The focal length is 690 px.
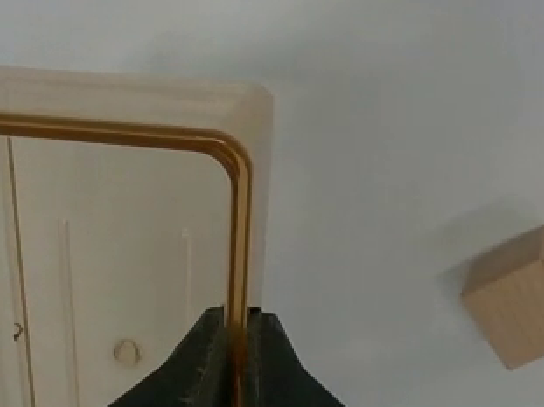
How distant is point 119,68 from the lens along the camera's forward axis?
0.27 metres

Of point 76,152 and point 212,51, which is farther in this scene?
point 212,51

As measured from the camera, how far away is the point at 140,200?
16.7 cm

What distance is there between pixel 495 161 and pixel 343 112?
0.177ft

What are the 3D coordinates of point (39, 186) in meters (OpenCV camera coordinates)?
(-0.056, -0.004, 0.165)

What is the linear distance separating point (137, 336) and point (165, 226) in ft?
0.11

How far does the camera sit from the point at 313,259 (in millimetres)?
264

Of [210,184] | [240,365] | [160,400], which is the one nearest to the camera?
[160,400]

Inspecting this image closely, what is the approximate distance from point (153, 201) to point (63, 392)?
0.06 m

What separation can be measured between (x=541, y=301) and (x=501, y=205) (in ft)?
0.12

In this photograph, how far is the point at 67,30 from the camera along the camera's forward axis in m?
0.28

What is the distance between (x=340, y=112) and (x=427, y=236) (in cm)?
5.4

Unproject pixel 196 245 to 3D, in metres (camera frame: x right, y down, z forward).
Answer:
(-0.019, 0.011, 0.171)

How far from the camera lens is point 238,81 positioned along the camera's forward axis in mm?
253

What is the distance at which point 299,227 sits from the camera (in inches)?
10.32

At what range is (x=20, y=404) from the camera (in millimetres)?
189

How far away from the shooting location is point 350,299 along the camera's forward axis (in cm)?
26.4

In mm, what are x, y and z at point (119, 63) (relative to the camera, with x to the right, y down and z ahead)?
(-60, -55, 272)

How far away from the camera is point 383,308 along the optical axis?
25.9 cm

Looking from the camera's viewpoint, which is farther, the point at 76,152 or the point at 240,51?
the point at 240,51

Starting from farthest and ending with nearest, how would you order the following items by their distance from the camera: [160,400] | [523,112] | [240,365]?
[523,112] > [240,365] > [160,400]

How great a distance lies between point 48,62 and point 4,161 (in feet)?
0.44
